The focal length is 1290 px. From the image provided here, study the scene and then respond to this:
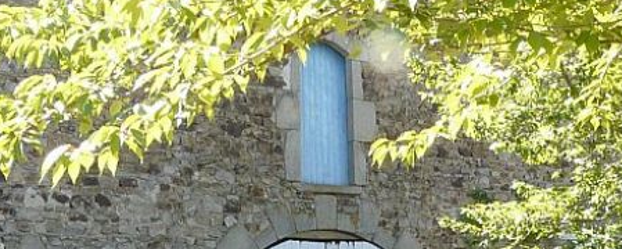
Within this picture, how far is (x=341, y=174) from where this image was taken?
12.9 metres

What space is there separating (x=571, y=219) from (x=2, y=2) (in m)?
5.03

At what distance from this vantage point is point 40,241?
36.3 ft

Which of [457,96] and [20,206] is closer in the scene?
[457,96]

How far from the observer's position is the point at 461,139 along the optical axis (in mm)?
13796

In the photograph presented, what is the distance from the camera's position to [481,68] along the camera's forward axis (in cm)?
659

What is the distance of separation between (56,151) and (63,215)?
6.65 m

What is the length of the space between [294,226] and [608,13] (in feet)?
22.5

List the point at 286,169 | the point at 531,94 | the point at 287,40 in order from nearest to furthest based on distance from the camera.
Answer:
the point at 287,40 → the point at 531,94 → the point at 286,169

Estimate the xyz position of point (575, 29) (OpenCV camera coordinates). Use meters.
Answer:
(1.12, -0.40, 5.42)

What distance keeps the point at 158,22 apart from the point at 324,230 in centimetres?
759

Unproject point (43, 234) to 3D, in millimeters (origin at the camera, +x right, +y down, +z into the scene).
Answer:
(-2250, 934, 11087)

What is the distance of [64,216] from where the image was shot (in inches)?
441

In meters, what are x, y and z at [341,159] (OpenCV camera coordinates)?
(0.31, 0.35, 12.94)

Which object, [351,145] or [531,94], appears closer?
[531,94]

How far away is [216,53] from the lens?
5067 mm

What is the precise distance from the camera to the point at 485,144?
46.4 feet

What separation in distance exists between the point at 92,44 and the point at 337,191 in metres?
7.14

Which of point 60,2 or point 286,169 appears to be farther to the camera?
point 286,169

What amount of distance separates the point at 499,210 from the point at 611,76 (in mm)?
2104

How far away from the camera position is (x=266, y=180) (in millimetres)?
12313

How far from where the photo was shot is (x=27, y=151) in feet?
36.0

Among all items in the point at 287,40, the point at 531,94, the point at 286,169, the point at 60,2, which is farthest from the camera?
the point at 286,169
